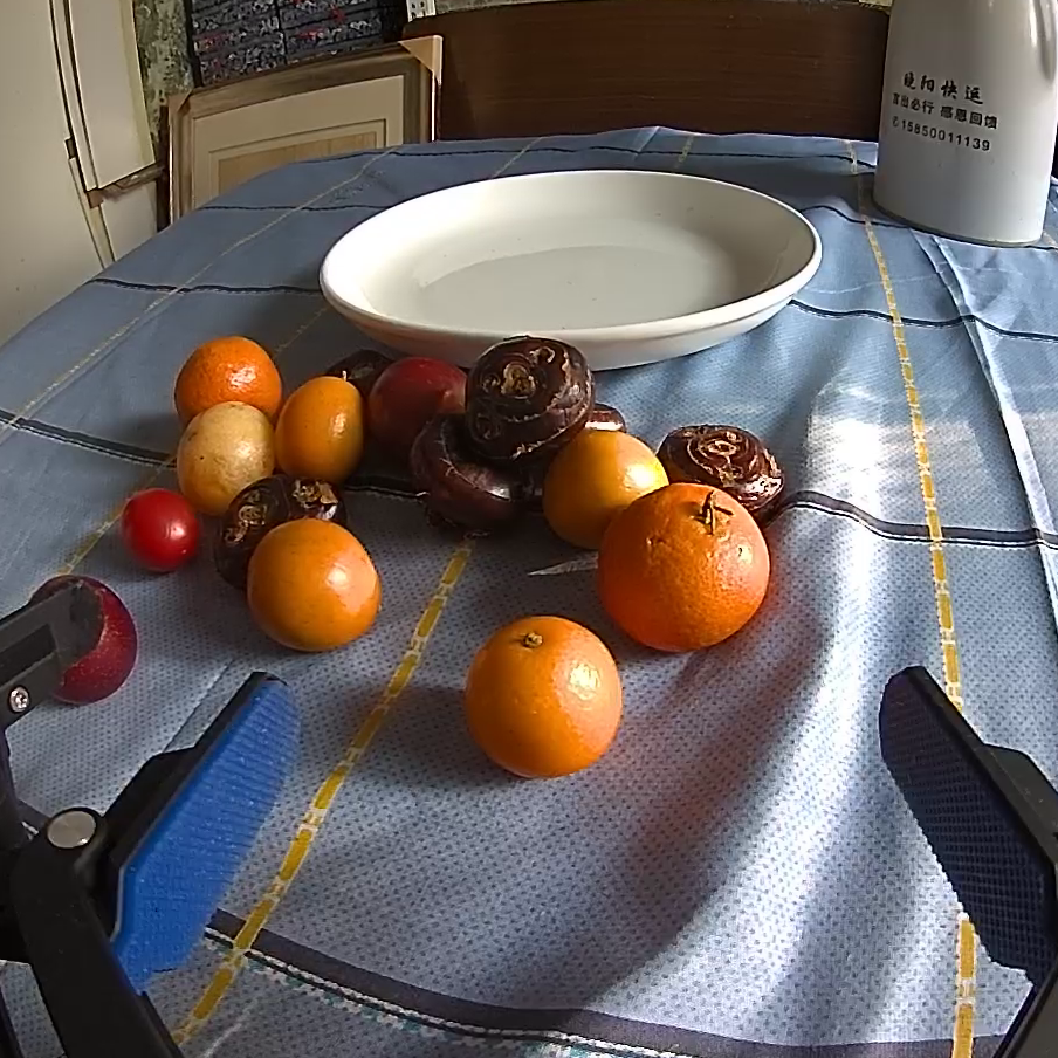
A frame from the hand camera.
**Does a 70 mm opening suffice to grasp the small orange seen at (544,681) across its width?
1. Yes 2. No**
1

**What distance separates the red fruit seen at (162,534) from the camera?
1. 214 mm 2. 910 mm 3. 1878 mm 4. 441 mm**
1

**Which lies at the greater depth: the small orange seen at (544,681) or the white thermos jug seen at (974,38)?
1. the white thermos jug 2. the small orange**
1

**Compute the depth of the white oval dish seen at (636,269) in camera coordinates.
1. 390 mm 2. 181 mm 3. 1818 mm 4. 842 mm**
1

